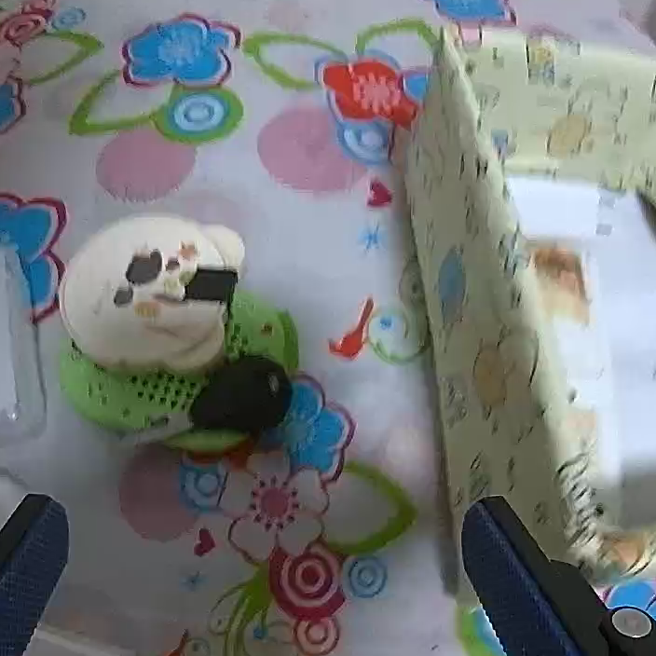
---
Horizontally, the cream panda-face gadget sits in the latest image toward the left.
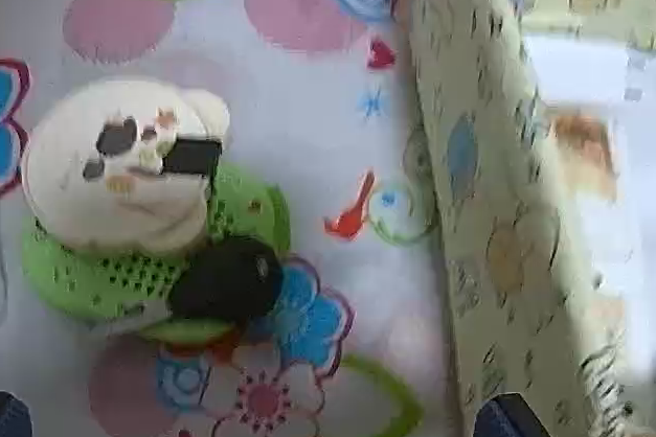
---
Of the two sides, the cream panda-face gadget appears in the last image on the left.
